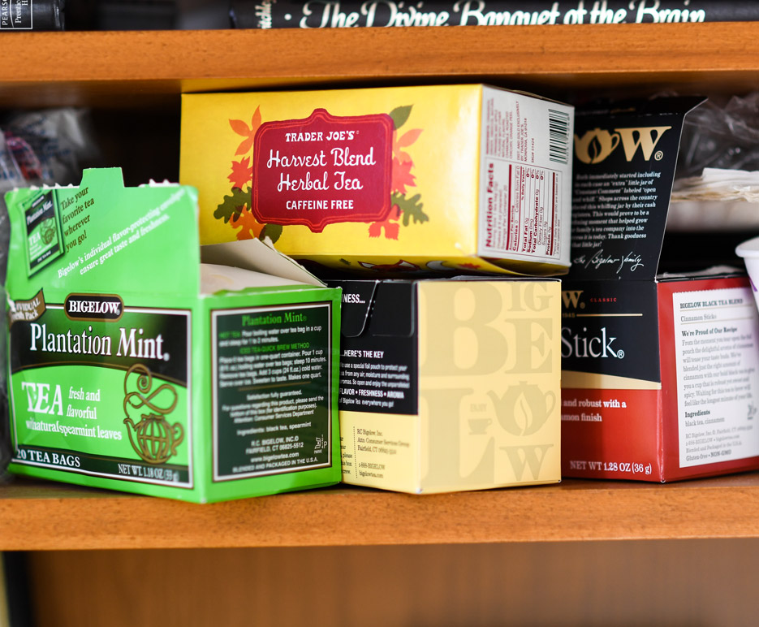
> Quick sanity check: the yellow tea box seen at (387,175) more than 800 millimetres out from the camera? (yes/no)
no
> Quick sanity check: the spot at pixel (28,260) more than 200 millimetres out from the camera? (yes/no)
yes
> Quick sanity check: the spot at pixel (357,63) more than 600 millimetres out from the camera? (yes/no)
no
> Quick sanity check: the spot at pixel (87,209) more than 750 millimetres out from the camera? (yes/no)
no
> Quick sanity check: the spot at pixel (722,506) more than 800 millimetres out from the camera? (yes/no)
no
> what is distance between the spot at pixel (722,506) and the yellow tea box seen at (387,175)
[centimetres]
roughly 18.8 centimetres
